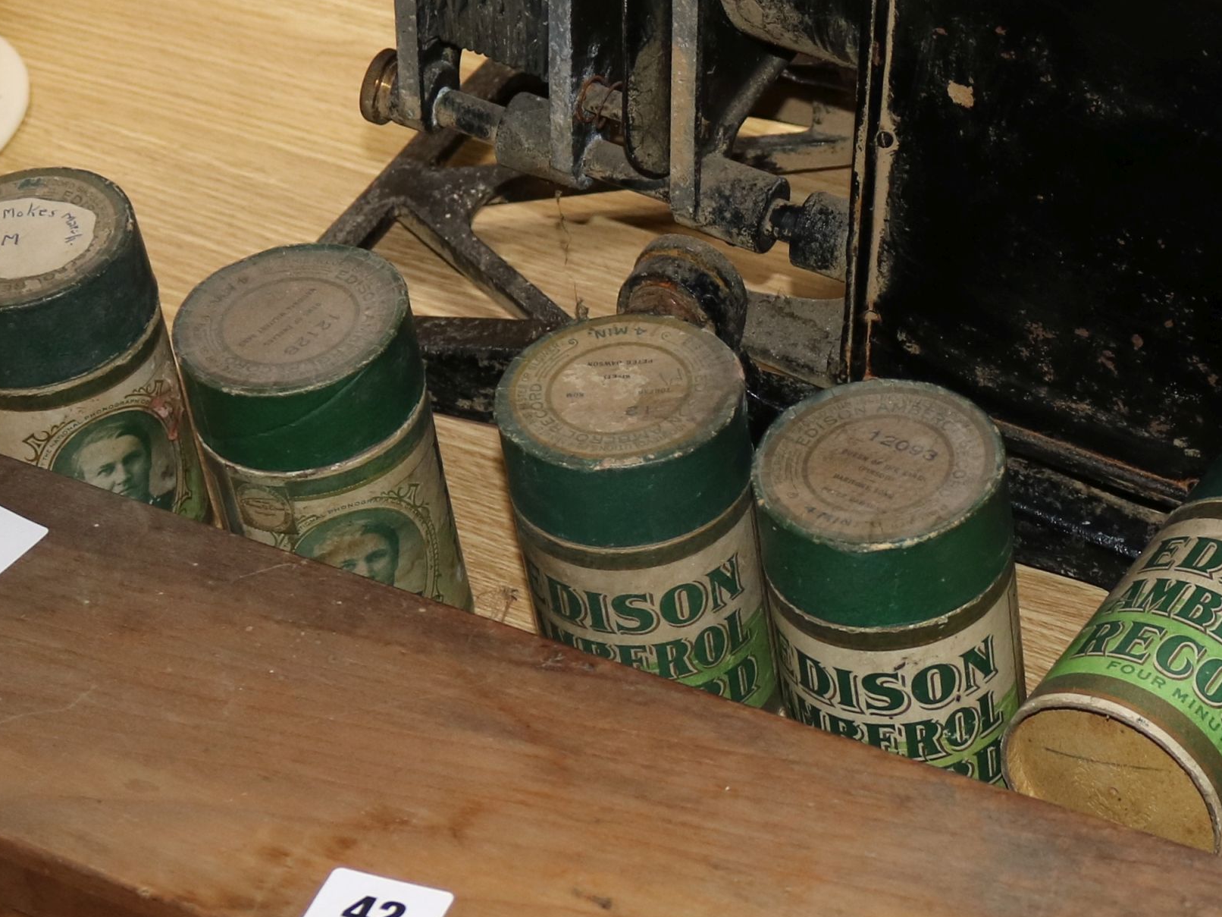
<question>Set the gripper width for the green cylinder lid near column 883, row 505: how wide is it?</question>
<answer>6.5 centimetres.</answer>
<question>the depth at the green cylinder lid near column 883, row 505?</question>
<answer>117.2 centimetres.</answer>
